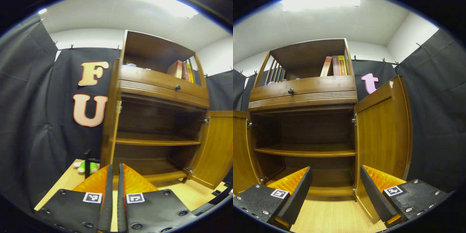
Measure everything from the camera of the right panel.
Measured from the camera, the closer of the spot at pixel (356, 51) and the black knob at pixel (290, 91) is the black knob at pixel (290, 91).
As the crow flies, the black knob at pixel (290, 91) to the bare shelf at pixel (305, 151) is 34 centimetres.
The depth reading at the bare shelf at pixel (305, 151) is 46 centimetres.
